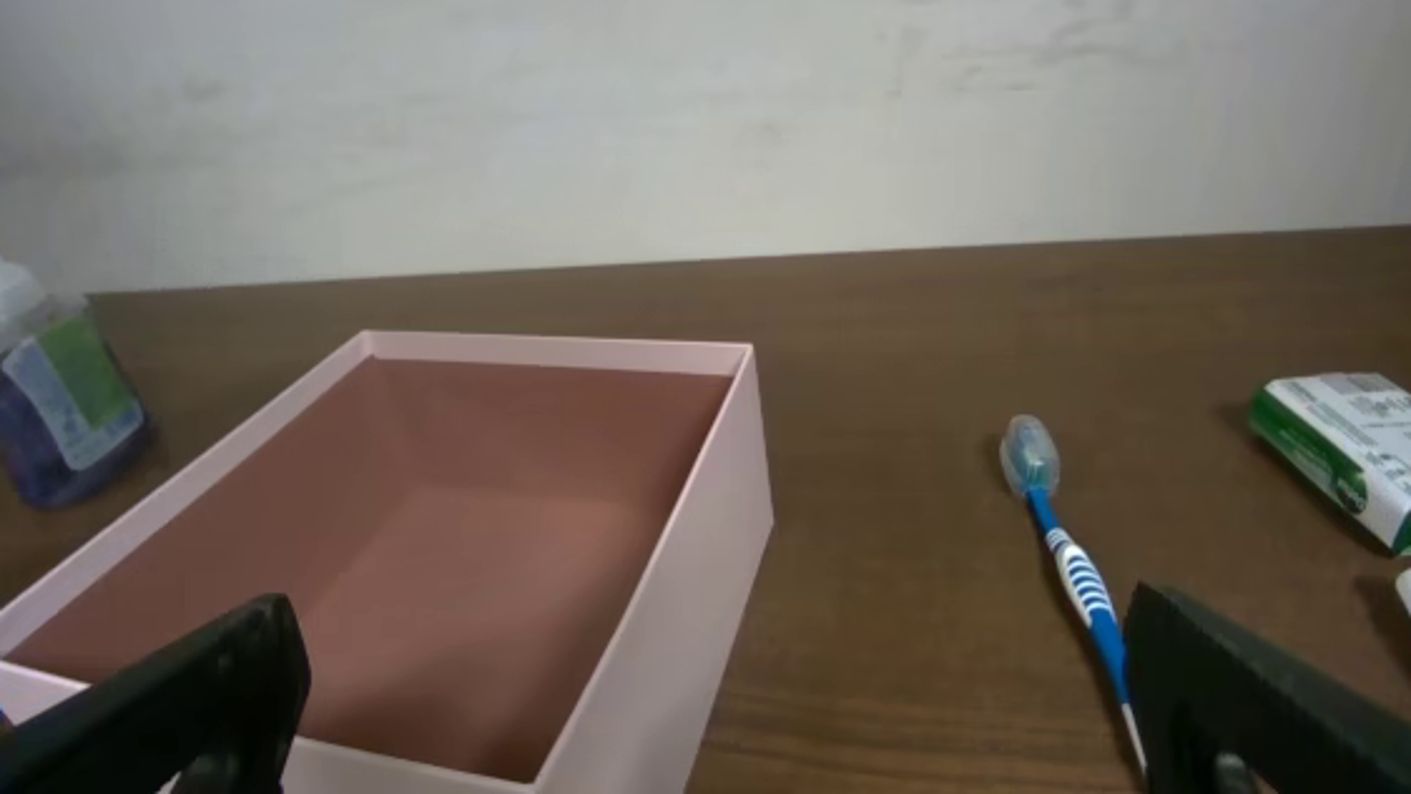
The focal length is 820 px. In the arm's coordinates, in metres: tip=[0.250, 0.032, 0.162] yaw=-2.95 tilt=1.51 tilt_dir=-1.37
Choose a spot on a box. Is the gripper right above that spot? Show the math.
Box: at (1394, 463)
Going straight down, the gripper lands: below the picture
Gap right in the picture ≈ 0.248 m
Gap up in the picture ≈ 0.183 m
Picture right, in the arm's axes = (cos(yaw), sin(yaw)) = (cos(-2.95), sin(-2.95)) = (-0.982, -0.190)
Picture up, in the arm's axes = (-sin(yaw), cos(yaw)) = (0.190, -0.982)
Move = gap right · picture right + gap up · picture up = 0.248 · (-0.982, -0.190) + 0.183 · (0.190, -0.982) = (-0.209, -0.227) m
Goal = tip + move = (0.250, 0.032) + (-0.209, -0.227) = (0.041, -0.195) m
Length of the move = √((-0.209)² + (-0.227)²) = 0.309 m
Lined up (within 0.02 m)? 0.309 ≥ 0.02, so no
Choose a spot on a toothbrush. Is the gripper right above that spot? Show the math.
Toothbrush: at (1028, 443)
Going straight down, the gripper lands: below the picture
Gap right in the picture ≈ 0.127 m
Gap up in the picture ≈ 0.229 m
Picture right, in the arm's axes = (cos(yaw), sin(yaw)) = (cos(-2.95), sin(-2.95)) = (-0.982, -0.190)
Picture up, in the arm's axes = (-sin(yaw), cos(yaw)) = (0.190, -0.982)
Move = gap right · picture right + gap up · picture up = 0.127 · (-0.982, -0.190) + 0.229 · (0.190, -0.982) = (-0.081, -0.249) m
Goal = tip + move = (0.250, 0.032) + (-0.081, -0.249) = (0.169, -0.217) m
Length of the move = √((-0.081)² + (-0.249)²) = 0.262 m
Lined up (within 0.02 m)? 0.262 ≥ 0.02, so no
